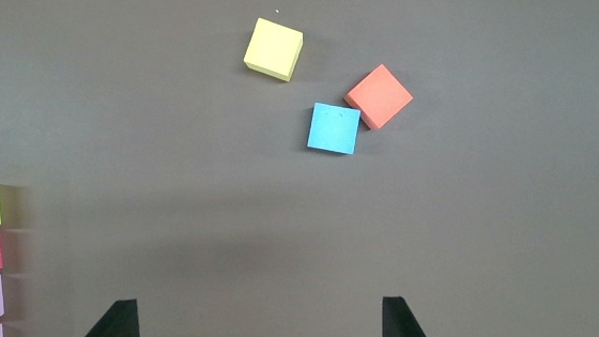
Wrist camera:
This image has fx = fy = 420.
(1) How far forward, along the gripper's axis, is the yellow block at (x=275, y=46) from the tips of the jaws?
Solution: roughly 400 mm
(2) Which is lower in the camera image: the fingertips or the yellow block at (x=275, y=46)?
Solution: the fingertips
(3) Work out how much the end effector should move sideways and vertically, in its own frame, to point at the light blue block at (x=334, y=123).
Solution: right 75 mm, then up 56 mm
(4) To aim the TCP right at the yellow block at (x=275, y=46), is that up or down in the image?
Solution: up
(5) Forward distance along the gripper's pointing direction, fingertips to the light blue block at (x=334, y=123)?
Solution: roughly 389 mm
